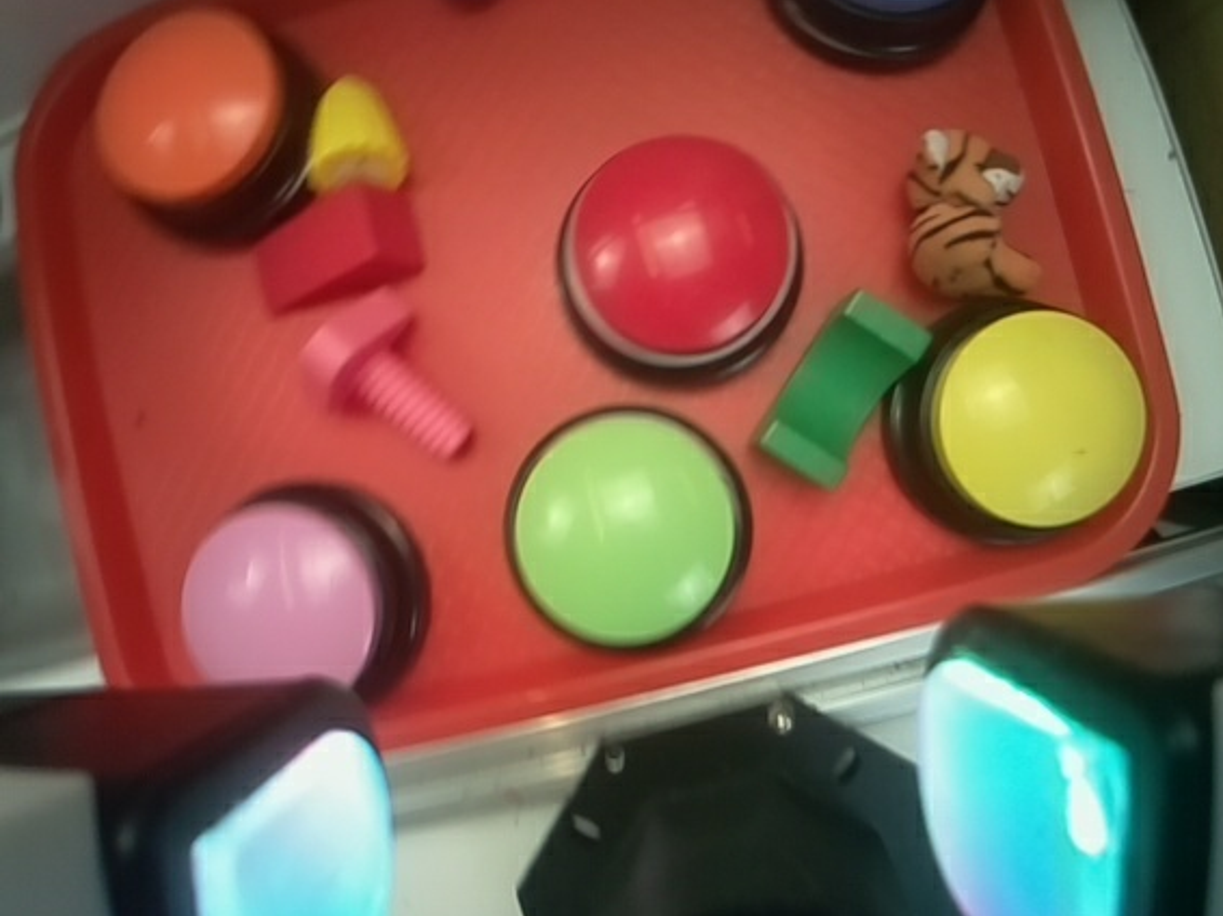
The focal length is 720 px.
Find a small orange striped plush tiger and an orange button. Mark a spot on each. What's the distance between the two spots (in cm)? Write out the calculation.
Small orange striped plush tiger: at (962, 178), depth ≈ 22.4 cm
Orange button: at (189, 111), depth ≈ 23.5 cm
Gap across the image ≈ 26.4 cm
Depth gap = 23.5 - 22.4 = 1.1 cm
Straight-line distance = √(gap across the image² + depth gap²) = √(26.4² + 1.1²) = 26.4 cm
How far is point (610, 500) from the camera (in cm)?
23.0
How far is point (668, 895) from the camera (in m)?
0.193
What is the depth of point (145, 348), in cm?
26.9
